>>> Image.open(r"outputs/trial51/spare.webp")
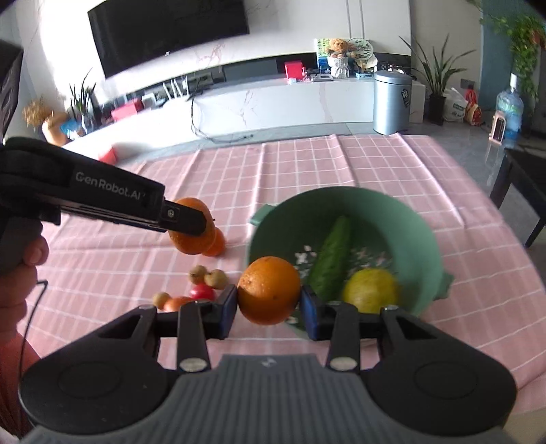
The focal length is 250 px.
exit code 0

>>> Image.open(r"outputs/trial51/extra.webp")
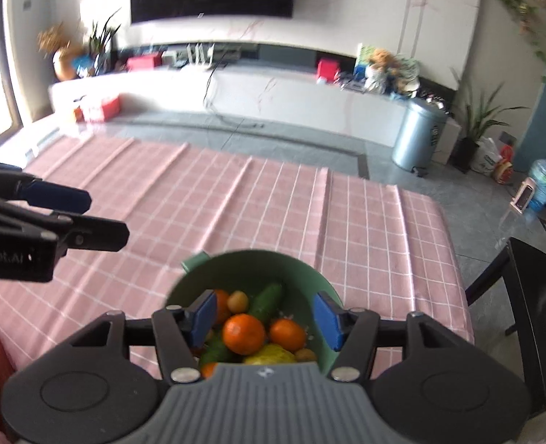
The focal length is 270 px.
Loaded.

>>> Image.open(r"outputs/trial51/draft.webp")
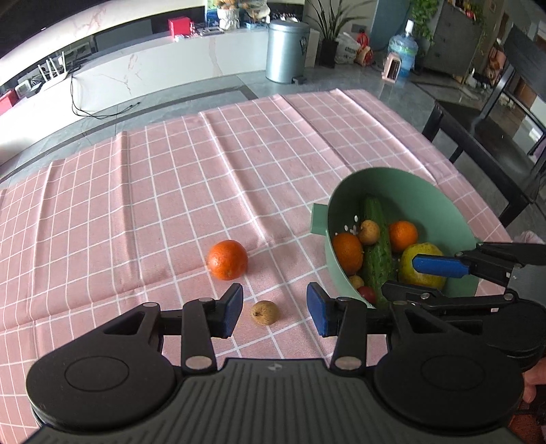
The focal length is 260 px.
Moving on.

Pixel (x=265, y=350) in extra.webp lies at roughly 262 mm from the camera.
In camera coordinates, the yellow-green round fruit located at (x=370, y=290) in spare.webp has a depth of 221 mm.
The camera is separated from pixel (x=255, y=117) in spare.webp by 1629 mm.
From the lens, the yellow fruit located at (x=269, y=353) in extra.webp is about 257 mm away.
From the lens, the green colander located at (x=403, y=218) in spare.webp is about 271 mm away.
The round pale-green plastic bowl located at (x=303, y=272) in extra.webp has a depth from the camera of 318 mm.
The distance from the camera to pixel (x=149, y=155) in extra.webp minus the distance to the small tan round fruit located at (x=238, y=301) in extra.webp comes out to 310 mm.
